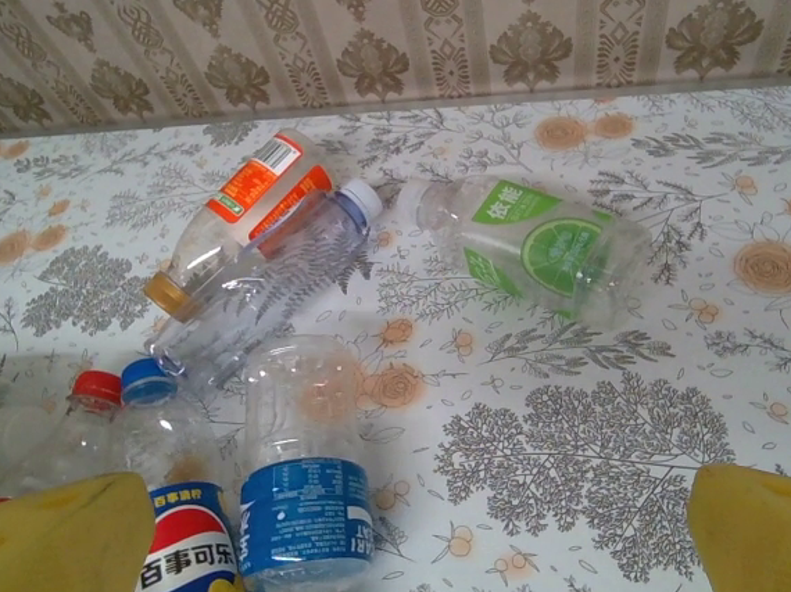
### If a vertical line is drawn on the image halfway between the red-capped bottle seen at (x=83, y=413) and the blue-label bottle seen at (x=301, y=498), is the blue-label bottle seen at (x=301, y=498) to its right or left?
right

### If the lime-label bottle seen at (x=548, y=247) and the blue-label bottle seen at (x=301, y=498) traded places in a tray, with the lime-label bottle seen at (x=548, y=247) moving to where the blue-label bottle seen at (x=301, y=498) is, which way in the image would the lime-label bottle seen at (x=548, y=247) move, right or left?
left

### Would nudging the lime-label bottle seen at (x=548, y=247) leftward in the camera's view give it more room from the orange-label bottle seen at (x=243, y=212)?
no

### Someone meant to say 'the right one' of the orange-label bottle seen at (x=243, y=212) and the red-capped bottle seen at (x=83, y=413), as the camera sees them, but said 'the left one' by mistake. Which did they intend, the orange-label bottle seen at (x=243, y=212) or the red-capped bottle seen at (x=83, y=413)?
the orange-label bottle

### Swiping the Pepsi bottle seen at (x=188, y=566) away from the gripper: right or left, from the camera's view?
left

